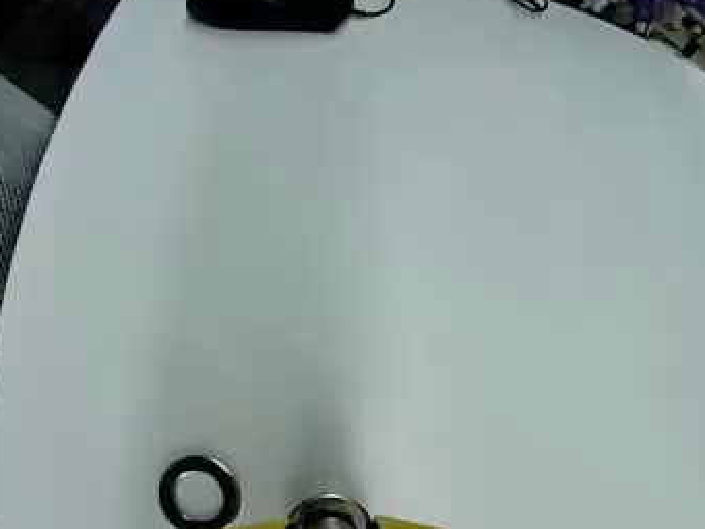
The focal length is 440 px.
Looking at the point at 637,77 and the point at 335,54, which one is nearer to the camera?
the point at 335,54

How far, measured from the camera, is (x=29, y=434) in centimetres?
15.3

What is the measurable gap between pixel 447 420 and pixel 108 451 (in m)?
0.152

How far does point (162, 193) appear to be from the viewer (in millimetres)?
207

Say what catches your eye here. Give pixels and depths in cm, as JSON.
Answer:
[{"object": "washer", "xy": [199, 494], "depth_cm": 15.6}]

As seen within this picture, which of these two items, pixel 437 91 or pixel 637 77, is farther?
pixel 637 77

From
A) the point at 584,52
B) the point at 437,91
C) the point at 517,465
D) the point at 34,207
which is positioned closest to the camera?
the point at 517,465

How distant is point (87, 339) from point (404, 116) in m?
0.205

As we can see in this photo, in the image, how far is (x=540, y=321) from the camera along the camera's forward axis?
205 mm

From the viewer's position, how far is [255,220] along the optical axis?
0.677 ft

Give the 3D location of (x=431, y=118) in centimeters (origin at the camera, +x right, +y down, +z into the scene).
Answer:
(4.7, -8.6, 24.4)

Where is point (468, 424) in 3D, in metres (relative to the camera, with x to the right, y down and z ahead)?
(0.053, 0.070, 0.181)

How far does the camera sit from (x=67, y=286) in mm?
183

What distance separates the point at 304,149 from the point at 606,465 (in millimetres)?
229

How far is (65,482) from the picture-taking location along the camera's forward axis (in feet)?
0.485

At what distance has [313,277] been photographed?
0.651 ft

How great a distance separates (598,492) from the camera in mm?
175

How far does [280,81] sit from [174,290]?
0.457 feet
